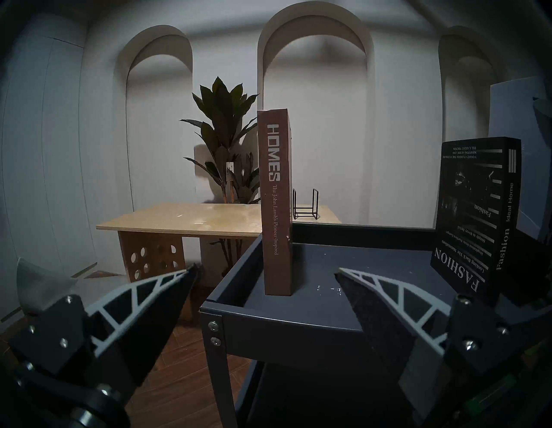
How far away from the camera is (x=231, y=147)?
1392mm

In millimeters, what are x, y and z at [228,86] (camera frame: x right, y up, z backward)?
(-303, 891, -1409)

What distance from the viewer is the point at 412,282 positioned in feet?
1.137

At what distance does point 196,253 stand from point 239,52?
1597 millimetres

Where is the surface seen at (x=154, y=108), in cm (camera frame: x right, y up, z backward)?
(-101.7, 90.7, -169.0)

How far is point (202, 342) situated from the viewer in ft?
3.841

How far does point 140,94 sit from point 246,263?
2.100 m

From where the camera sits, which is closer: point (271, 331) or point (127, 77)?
point (271, 331)

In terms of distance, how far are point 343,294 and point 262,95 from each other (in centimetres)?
158.7

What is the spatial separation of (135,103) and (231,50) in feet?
3.356

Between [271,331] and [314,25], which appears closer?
[271,331]

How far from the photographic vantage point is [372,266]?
40.9 centimetres

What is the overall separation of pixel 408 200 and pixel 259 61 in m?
1.447

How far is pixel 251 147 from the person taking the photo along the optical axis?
1.476 metres

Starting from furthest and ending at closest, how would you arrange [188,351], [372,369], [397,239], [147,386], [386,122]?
[386,122]
[188,351]
[147,386]
[397,239]
[372,369]

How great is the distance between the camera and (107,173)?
5.512 ft

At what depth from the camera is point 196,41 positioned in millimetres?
1360

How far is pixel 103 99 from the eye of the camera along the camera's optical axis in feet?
5.018

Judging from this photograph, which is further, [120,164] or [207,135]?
[120,164]

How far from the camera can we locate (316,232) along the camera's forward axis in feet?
1.695

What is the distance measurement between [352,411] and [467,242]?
1.219ft

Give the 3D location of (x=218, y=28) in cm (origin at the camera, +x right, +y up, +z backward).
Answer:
(-38.3, 133.7, -132.1)

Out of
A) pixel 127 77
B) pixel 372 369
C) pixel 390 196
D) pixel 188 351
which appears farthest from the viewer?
pixel 127 77
